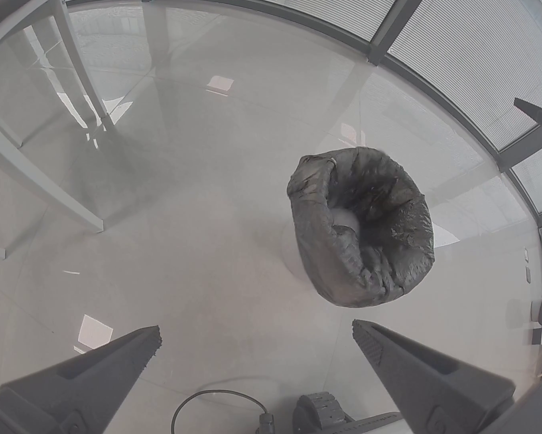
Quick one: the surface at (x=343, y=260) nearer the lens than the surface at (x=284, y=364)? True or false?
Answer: true
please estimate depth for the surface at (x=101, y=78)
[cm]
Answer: 51.3
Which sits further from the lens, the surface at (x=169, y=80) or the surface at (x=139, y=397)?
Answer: surface at (x=169, y=80)
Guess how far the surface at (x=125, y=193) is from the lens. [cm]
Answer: 42.0
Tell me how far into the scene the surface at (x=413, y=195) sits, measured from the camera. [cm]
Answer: 32.3
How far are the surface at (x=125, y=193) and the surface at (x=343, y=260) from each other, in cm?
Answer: 48.2
